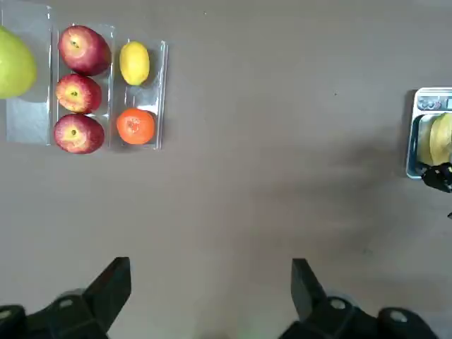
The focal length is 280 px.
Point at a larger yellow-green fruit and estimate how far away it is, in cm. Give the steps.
Location: (18, 63)
Edge pixels: (18, 37), (18, 95)
Apparent size = 95 - 37 = 58 px
Actual size ≈ 8.8 cm
Depth = focal length × actual size / apparent size = 280 × 8.8 / 58 = 42.5 cm
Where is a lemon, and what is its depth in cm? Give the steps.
Location: (134, 56)
Edge pixels: (134, 41), (134, 85)
Apparent size = 85 - 41 = 44 px
Actual size ≈ 8.2 cm
Depth = focal length × actual size / apparent size = 280 × 8.2 / 44 = 52.2 cm
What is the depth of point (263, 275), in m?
0.692
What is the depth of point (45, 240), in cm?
67.2
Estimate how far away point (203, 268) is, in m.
0.688
